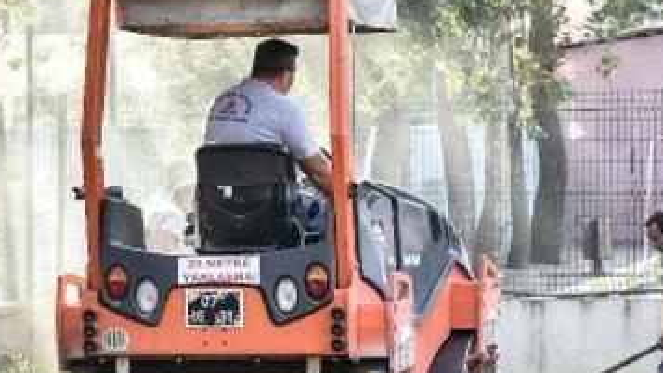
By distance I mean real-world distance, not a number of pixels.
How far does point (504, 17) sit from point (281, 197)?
37.1 ft

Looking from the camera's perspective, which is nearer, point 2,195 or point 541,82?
point 2,195

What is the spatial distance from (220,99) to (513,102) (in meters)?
12.4

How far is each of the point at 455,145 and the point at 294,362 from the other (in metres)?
10.8

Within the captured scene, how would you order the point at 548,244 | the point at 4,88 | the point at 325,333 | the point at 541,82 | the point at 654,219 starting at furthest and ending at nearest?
the point at 4,88 > the point at 541,82 > the point at 548,244 > the point at 654,219 > the point at 325,333

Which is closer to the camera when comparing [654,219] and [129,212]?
[129,212]

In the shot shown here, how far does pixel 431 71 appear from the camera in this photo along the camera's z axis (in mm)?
19395

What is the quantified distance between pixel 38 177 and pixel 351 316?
843 cm

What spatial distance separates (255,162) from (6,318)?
7.10 meters

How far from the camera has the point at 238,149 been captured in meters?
8.57

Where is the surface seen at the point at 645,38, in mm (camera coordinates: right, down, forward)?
(4604, -2185, 31792)

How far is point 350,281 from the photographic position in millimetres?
8419

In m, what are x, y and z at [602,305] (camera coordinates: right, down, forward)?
(2.04, 0.90, 16.31)

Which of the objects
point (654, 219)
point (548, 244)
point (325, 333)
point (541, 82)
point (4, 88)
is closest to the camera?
point (325, 333)

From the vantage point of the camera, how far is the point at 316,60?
36.6ft

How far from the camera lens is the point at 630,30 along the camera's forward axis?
31093 mm

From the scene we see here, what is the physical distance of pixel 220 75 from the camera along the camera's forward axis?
14.0m

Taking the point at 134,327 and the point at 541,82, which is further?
the point at 541,82

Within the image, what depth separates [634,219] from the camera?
17.1 meters

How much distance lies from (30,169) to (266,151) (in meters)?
8.08

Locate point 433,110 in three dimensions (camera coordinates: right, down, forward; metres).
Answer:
(0.91, -0.68, 19.40)

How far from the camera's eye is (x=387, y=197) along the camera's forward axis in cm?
944

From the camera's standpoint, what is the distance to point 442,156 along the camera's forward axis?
1904 cm
